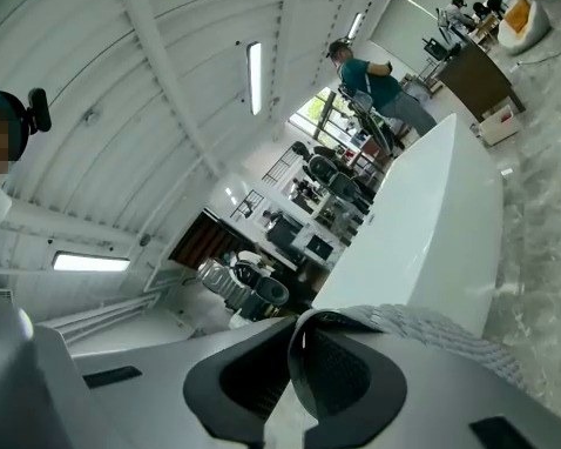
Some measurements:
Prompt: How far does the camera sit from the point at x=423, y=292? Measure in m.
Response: approx. 0.43 m

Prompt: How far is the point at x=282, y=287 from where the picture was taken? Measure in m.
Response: approx. 2.25 m

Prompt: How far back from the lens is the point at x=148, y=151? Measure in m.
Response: approx. 1.88 m

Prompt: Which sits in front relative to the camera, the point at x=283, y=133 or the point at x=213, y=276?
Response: the point at x=213, y=276

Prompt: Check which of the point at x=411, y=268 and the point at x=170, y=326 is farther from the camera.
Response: the point at x=170, y=326

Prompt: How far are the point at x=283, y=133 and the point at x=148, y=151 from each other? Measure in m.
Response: approx. 5.22 m

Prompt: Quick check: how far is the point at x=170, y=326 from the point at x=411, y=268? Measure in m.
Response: approx. 4.82 m

